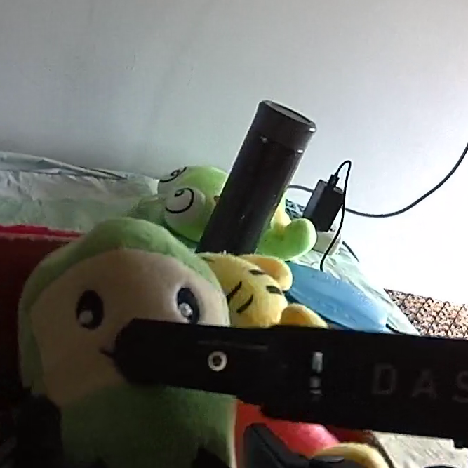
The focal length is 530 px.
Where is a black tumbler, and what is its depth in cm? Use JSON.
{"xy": [276, 140], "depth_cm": 45.5}
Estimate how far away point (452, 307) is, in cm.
120.2
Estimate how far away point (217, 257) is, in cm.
26.7
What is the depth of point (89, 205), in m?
0.588
